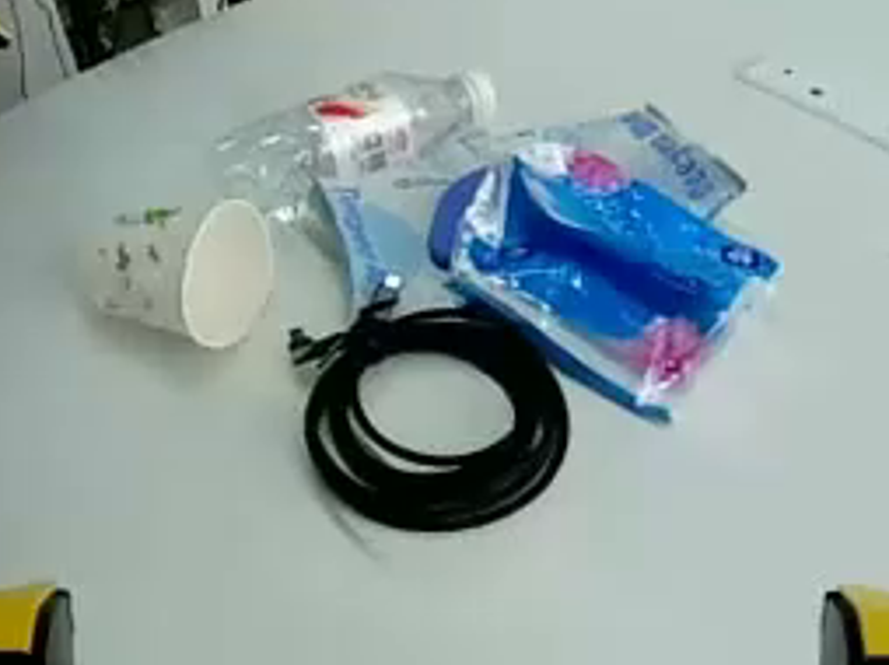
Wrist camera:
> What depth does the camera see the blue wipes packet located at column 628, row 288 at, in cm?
about 32.4 cm
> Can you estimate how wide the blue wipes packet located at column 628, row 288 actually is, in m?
about 0.134 m
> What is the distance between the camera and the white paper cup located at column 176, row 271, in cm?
about 31.5 cm
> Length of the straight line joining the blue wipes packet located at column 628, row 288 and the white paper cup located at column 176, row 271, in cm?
about 20.2 cm
